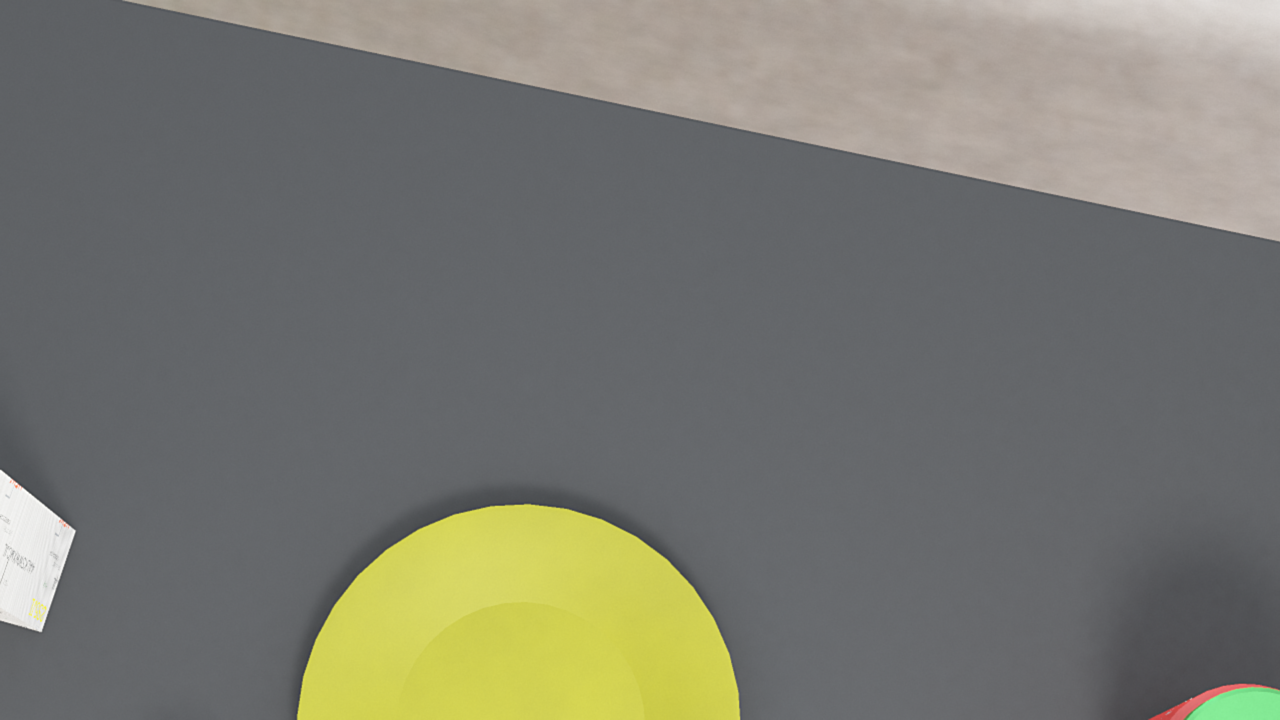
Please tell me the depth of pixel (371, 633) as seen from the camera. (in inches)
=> 45.2
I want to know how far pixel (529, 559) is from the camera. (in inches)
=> 45.6
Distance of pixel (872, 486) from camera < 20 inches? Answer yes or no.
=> no
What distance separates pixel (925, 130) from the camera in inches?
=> 70.5
